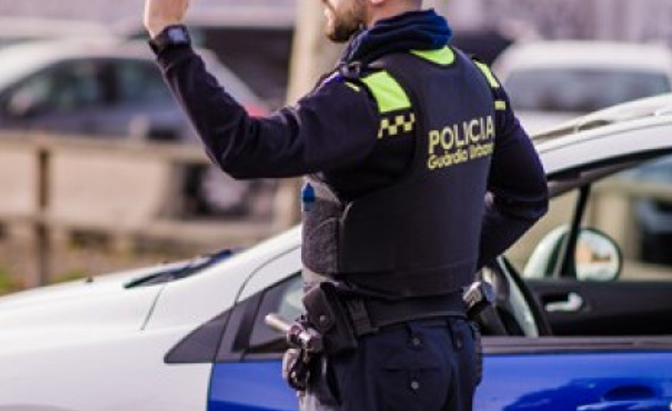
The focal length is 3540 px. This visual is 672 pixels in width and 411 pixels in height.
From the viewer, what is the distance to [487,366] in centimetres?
804

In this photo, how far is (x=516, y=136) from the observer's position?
25.4 ft

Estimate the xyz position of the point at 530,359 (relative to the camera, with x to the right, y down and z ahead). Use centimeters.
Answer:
(44, 35, 803)

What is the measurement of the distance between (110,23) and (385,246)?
181ft

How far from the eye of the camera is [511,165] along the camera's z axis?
7.80m

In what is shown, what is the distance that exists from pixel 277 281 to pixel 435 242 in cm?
135

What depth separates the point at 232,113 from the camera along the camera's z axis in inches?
252

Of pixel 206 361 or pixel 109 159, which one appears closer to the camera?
pixel 206 361

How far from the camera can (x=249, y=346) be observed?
826cm

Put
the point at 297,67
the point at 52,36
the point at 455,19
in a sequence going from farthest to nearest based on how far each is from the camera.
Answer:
the point at 455,19 → the point at 52,36 → the point at 297,67

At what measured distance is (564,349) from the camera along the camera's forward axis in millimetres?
8035

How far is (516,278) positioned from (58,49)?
26611mm

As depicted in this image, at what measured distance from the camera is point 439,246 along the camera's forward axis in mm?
7030

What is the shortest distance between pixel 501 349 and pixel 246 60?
39079 millimetres

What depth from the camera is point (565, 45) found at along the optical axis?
34946mm

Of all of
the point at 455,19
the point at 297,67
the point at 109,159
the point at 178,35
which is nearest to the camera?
the point at 178,35

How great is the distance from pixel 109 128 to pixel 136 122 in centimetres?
58

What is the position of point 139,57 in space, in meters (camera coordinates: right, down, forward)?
(-1.94, -1.47, 34.99)

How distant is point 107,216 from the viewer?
94.3 ft

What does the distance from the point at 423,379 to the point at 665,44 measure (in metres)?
56.1

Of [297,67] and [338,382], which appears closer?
[338,382]

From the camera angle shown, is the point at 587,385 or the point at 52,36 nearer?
the point at 587,385

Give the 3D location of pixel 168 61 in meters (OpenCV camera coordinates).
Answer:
(-0.30, -0.26, 6.41)
